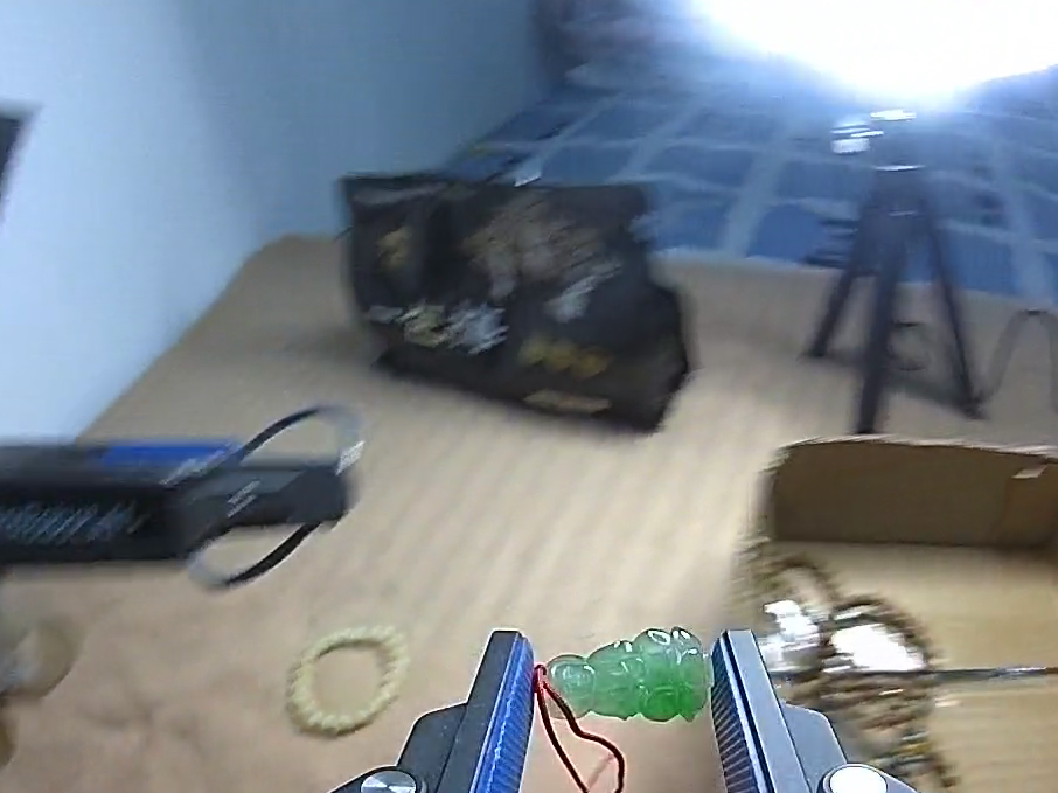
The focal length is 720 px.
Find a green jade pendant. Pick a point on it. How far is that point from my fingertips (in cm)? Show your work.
Where the fingertips would meet: pixel (627, 664), depth ≈ 12.9 cm
Green jade pendant: pixel (634, 683), depth ≈ 11.5 cm
Forward = object depth - fingertip depth = 11.5 - 12.9 = -1.4 cm
Right of the fingertips ≈ 0.1 cm
Down from the fingertips ≈ -0.1 cm
Distance = sqrt(forward^2 + right^2 + down^2) = sqrt((-1.4)^2 + 0.1^2 + (-0.1)^2) = 1.4 cm
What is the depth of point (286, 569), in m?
0.37
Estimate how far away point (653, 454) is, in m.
0.41
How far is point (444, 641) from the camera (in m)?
0.33
